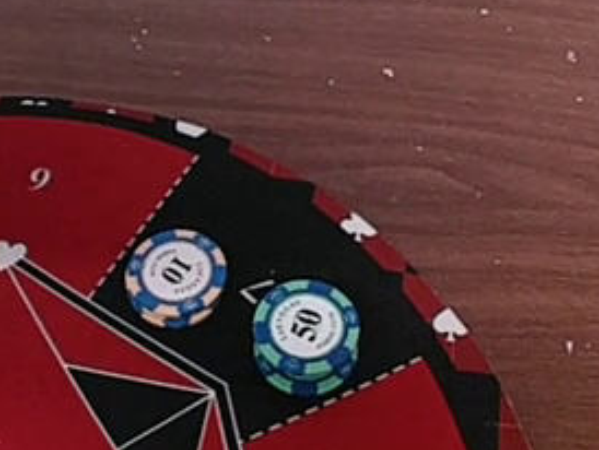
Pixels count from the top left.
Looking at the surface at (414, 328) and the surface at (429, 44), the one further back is the surface at (429, 44).
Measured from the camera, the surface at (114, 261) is 308 mm away.
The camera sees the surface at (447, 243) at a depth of 324 mm.
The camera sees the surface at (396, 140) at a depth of 358 mm.
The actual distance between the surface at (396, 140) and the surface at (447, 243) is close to 62 mm.
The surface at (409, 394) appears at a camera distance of 278 mm.
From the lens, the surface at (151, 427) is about 265 mm away.
